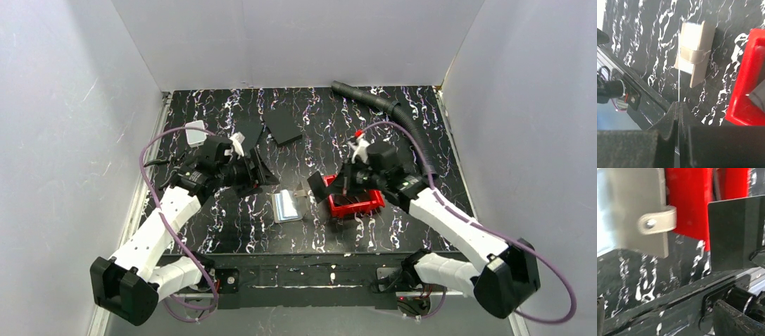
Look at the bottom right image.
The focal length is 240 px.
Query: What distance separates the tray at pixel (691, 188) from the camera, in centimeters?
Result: 31.8 centimeters
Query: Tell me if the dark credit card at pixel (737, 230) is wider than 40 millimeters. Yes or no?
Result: yes
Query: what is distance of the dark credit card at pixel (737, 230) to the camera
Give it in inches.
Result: 9.3 inches
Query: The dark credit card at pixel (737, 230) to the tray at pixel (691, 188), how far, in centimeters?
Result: 11.2 centimeters
